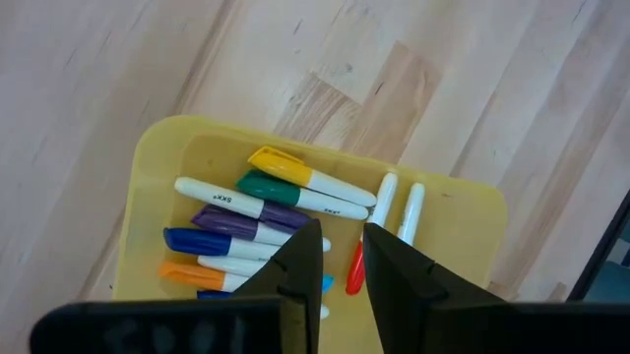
Q1. one word, left or right: which side of the mixed-colour lot seen at (266, 212) is the yellow tray seen at (168, 147) on in the picture?
A1. left

Q2. In the image, should the mixed-colour lot seen at (266, 212) move up or down to reach the yellow tray seen at (168, 147)?
A2. up

